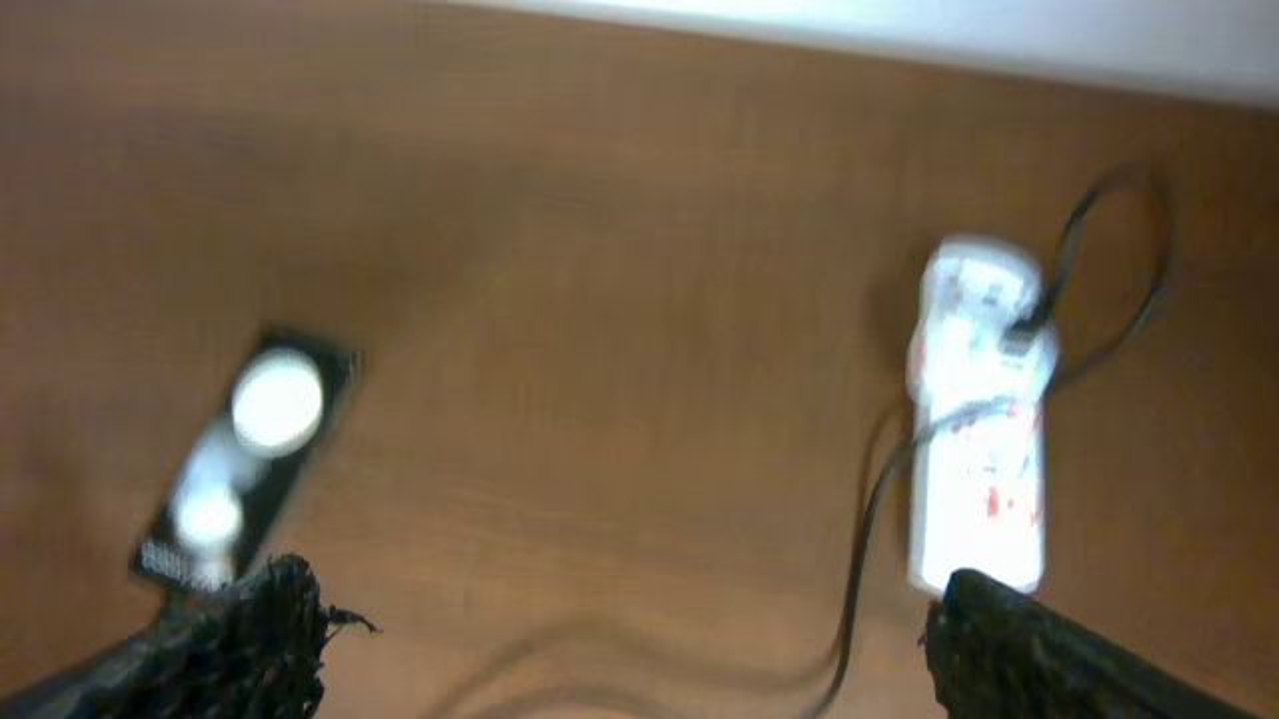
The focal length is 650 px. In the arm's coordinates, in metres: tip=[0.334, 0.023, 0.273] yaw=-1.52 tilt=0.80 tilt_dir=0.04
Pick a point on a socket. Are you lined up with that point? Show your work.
Socket: pixel (980, 480)
Spot straight below the gripper: (632, 603)
Gap right in the picture ≈ 0.193 m
Gap up in the picture ≈ 0.065 m
Picture right, in the arm's axes = (cos(yaw), sin(yaw)) = (cos(-1.52), sin(-1.52)) = (0.051, -0.999)
Picture up, in the arm's axes = (-sin(yaw), cos(yaw)) = (0.999, 0.051)
Move = gap right × picture right + gap up × picture up = 0.193 × (0.051, -0.999) + 0.065 × (0.999, 0.051) = (0.075, -0.189) m
Target = tip + move = (0.334, 0.023) + (0.075, -0.189) = (0.409, -0.166) m
Distance to move = √(0.075² + (-0.189)²) = 0.203 m
Lined up (within 0.02 m)? 0.203 ≥ 0.02, so no
